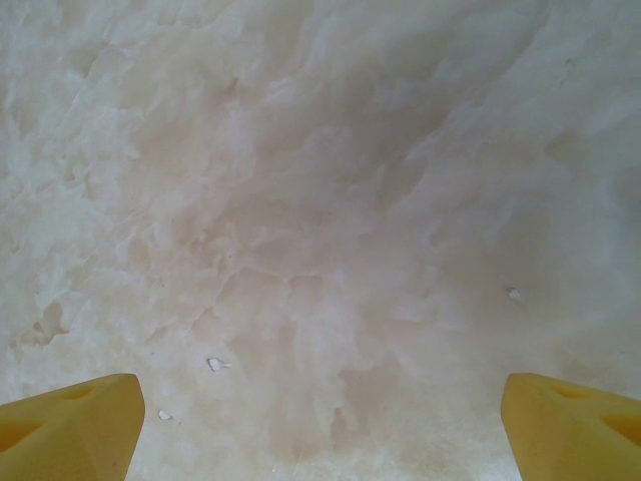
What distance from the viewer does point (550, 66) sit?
0.488ft

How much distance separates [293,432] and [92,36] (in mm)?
302

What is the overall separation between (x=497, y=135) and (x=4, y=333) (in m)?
0.380

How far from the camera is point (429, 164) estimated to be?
6.60 inches

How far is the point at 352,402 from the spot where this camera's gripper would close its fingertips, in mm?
91

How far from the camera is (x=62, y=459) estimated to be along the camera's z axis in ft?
0.219

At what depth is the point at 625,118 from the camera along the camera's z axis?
0.449 feet

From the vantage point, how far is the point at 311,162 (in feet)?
0.636

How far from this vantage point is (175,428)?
224 mm

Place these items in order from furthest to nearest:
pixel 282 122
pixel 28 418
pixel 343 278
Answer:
pixel 282 122 > pixel 343 278 > pixel 28 418

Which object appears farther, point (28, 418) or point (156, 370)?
point (156, 370)

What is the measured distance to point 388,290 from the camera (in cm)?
17.2

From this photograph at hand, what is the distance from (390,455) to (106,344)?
193mm

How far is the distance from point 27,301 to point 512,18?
36.3cm

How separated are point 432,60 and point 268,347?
0.154 metres

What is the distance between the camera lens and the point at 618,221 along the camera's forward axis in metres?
0.136

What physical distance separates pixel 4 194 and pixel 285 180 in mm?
280

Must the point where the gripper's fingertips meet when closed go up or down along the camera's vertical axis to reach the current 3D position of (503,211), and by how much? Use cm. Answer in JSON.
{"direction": "up", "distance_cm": 4.8}

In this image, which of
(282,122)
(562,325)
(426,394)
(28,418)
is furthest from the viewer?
(282,122)

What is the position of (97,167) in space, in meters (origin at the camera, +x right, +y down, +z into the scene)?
(-0.155, -0.054, 0.272)

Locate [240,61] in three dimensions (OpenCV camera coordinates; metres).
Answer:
(-0.045, -0.102, 0.219)

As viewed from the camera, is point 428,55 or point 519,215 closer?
point 519,215

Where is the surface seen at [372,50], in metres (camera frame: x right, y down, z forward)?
(0.024, -0.091, 0.183)

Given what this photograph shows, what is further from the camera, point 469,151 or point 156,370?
point 156,370

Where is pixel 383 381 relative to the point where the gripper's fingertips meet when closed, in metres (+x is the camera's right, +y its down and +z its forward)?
(0.026, 0.024, 0.077)

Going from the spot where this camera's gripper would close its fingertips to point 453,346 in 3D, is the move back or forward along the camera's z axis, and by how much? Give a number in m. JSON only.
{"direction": "forward", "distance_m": 0.065}

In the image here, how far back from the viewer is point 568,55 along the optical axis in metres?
0.146
